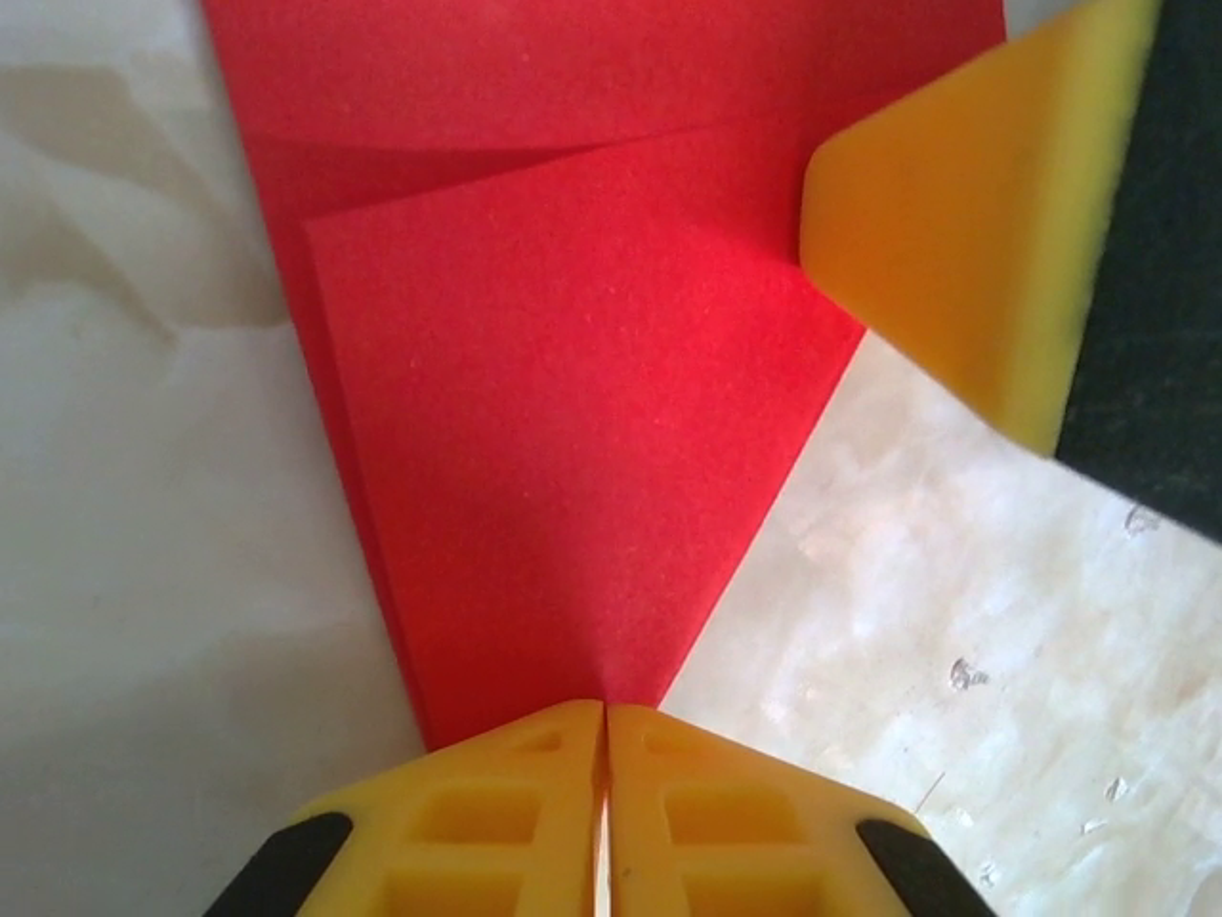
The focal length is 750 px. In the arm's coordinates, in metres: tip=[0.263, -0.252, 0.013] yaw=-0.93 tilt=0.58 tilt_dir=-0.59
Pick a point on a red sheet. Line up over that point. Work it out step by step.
Red sheet: at (575, 354)
Going straight down, the gripper lands at: (599, 733)
Gap right in the image ≈ -0.004 m
Gap up in the image ≈ 0.048 m
Image right, in the arm's axes = (cos(yaw), sin(yaw)) = (cos(-0.93), sin(-0.93)) = (0.598, -0.802)
Image up, in the arm's axes = (-sin(yaw), cos(yaw)) = (0.802, 0.598)
Move = gap right × image right + gap up × image up = -0.004 × (0.598, -0.802) + 0.048 × (0.802, 0.598) = (0.036, 0.032) m
Goal = tip + move = (0.263, -0.252) + (0.036, 0.032) = (0.299, -0.220) m
Distance to move = √(0.036² + 0.032²) = 0.048 m
Lined up before the move (within 0.02 m)? 0.048 ≥ 0.02, so no
